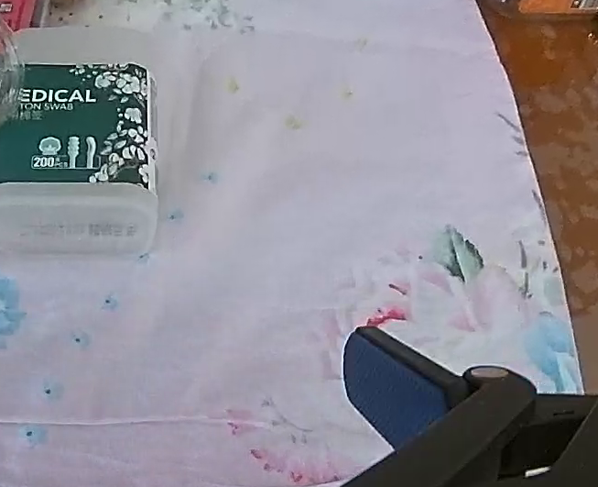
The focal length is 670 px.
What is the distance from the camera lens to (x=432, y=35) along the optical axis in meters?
0.357

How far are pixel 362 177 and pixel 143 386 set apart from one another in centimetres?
13.0

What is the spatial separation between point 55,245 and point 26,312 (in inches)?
1.08

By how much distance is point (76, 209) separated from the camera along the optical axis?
0.732 ft

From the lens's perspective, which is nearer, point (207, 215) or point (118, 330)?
point (118, 330)

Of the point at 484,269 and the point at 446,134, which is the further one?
the point at 446,134

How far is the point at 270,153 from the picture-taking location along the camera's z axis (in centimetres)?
29.2

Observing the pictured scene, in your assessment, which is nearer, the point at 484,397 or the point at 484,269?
the point at 484,397

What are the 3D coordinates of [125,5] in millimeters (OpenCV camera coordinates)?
(-85, -120, 321)

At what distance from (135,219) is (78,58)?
0.223ft

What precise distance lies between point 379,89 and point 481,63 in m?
0.069

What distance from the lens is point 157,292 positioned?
0.811 feet

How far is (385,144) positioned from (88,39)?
0.139 m

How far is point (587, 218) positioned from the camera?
12.44 inches

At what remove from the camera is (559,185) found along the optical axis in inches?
12.69

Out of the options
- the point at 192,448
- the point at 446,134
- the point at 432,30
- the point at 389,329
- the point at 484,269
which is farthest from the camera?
the point at 432,30

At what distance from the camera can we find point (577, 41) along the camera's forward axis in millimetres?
392

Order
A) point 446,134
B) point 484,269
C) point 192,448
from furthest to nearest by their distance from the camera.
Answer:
point 446,134
point 484,269
point 192,448

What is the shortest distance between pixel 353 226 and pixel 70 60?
131 mm

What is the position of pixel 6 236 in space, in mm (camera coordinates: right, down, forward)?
(-104, -2, 230)

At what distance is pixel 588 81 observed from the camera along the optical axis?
1.223ft

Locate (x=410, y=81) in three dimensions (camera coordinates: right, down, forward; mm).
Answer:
(58, -79, 334)

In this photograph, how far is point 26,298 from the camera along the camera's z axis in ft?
0.767
